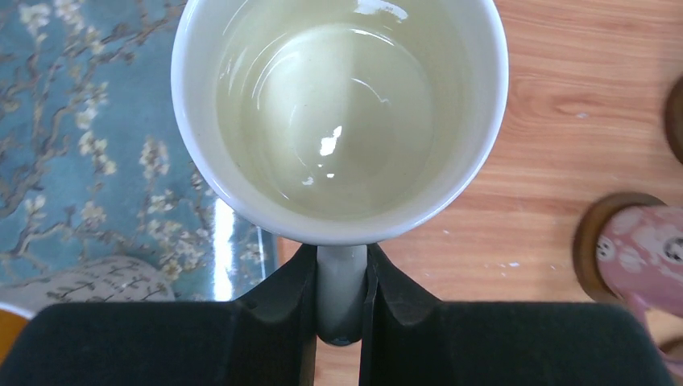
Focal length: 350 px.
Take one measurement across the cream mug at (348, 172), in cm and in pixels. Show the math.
Real size ≈ 7.4 cm
Edge pixels: (200, 172), (477, 172)
Size in pixels = 477 - 200 = 277 px
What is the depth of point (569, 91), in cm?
31.7
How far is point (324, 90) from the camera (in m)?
0.137
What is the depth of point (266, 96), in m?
0.129
